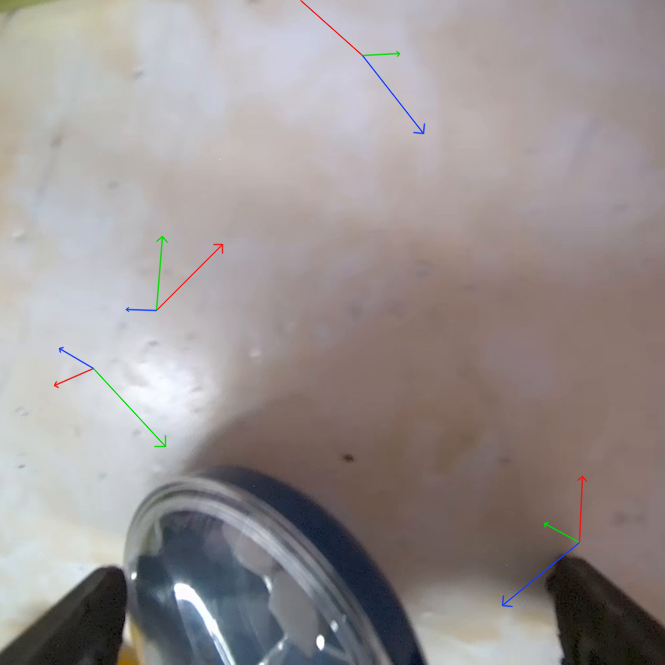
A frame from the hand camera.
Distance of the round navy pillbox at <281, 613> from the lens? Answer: 8.6 centimetres.
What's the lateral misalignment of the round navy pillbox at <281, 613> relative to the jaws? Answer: Left: 1.1 centimetres.
